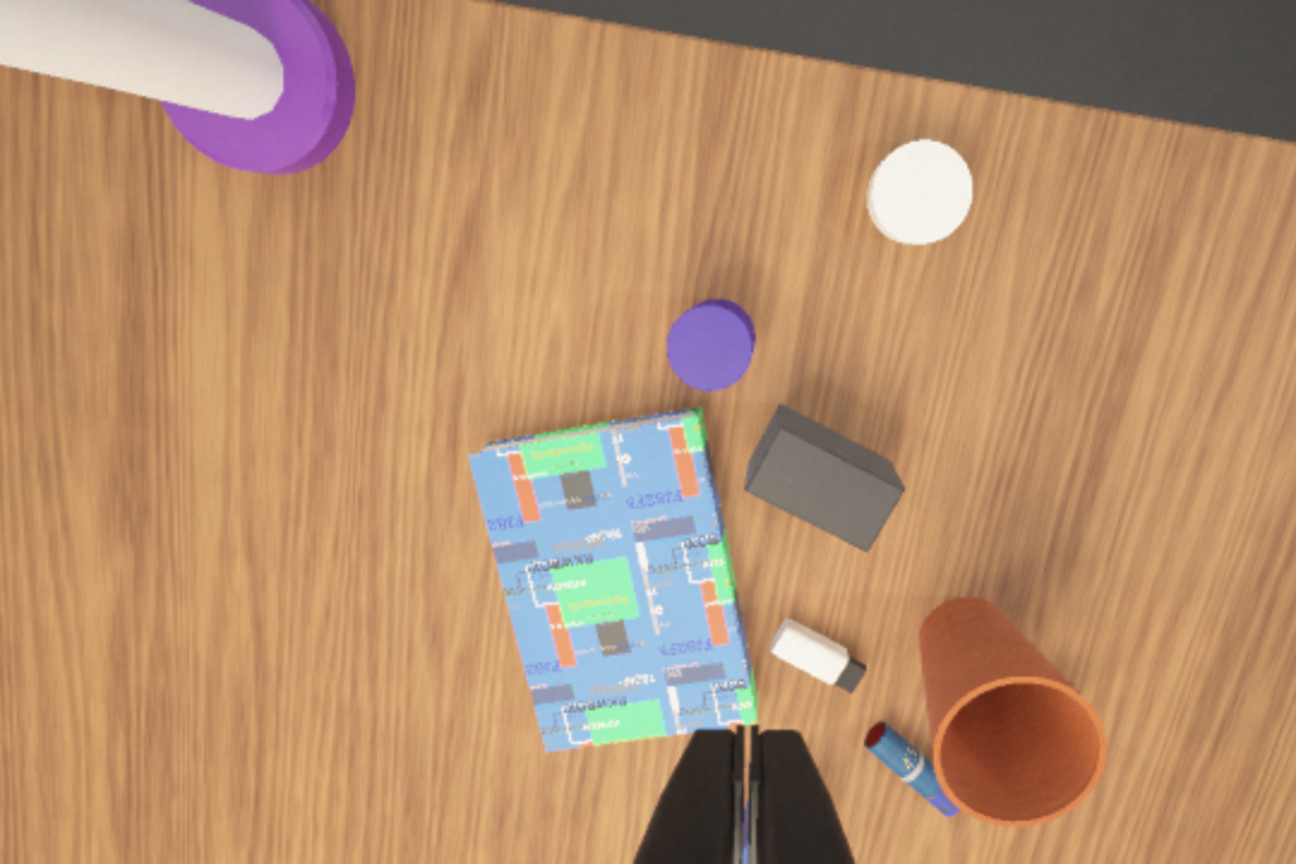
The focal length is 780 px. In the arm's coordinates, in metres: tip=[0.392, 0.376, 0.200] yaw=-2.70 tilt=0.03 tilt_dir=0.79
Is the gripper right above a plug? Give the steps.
Plug: at (817, 656)
Spot straight below the gripper: (766, 449)
Gap right in the picture ≈ 0.030 m
Gap up in the picture ≈ -0.128 m
Picture right, in the arm's axes = (cos(yaw), sin(yaw)) = (cos(-2.70), sin(-2.70)) = (-0.904, -0.427)
Picture up, in the arm's axes = (-sin(yaw), cos(yaw)) = (0.427, -0.904)
Move = gap right · picture right + gap up · picture up = 0.030 · (-0.904, -0.427) + (-0.128) · (0.427, -0.904) = (-0.082, 0.103) m
Target = tip + move = (0.392, 0.376) + (-0.082, 0.103) = (0.310, 0.479) m
Length of the move = √((-0.082)² + 0.103²) = 0.132 m
Lined up (within 0.02 m)? 0.132 ≥ 0.02, so no
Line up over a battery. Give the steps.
Battery: at (908, 766)
Spot straight below the gripper: (766, 449)
Gap right in the picture ≈ 0.084 m
Gap up in the picture ≈ -0.194 m
Picture right, in the arm's axes = (cos(yaw), sin(yaw)) = (cos(-2.70), sin(-2.70)) = (-0.904, -0.427)
Picture up, in the arm's axes = (-sin(yaw), cos(yaw)) = (0.427, -0.904)
Move = gap right · picture right + gap up · picture up = 0.084 · (-0.904, -0.427) + (-0.194) · (0.427, -0.904) = (-0.159, 0.140) m
Target = tip + move = (0.392, 0.376) + (-0.159, 0.140) = (0.233, 0.516) m
Length of the move = √((-0.159)² + 0.140²) = 0.212 m
Already lined up (within 0.02 m)? 0.212 ≥ 0.02, so no
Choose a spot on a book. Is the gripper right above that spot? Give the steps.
Book: at (618, 579)
Spot straight below the gripper: (766, 449)
Gap right in the picture ≈ -0.078 m
Gap up in the picture ≈ -0.081 m
Picture right, in the arm's axes = (cos(yaw), sin(yaw)) = (cos(-2.70), sin(-2.70)) = (-0.904, -0.427)
Picture up, in the arm's axes = (-sin(yaw), cos(yaw)) = (0.427, -0.904)
Move = gap right · picture right + gap up · picture up = -0.078 · (-0.904, -0.427) + (-0.081) · (0.427, -0.904) = (0.036, 0.107) m
Target = tip + move = (0.392, 0.376) + (0.036, 0.107) = (0.428, 0.483) m
Length of the move = √(0.036² + 0.107²) = 0.113 m
Lined up (within 0.02 m)? 0.113 ≥ 0.02, so no
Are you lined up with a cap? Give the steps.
Cap: at (920, 193)
Spot straight below the gripper: (766, 449)
Gap right in the picture ≈ 0.069 m
Gap up in the picture ≈ 0.119 m
Picture right, in the arm's axes = (cos(yaw), sin(yaw)) = (cos(-2.70), sin(-2.70)) = (-0.904, -0.427)
Picture up, in the arm's axes = (-sin(yaw), cos(yaw)) = (0.427, -0.904)
Move = gap right · picture right + gap up · picture up = 0.069 · (-0.904, -0.427) + 0.119 · (0.427, -0.904) = (-0.012, -0.137) m
Target = tip + move = (0.392, 0.376) + (-0.012, -0.137) = (0.380, 0.239) m
Length of the move = √((-0.012)² + (-0.137)²) = 0.138 m
Lined up (within 0.02 m)? 0.138 ≥ 0.02, so no
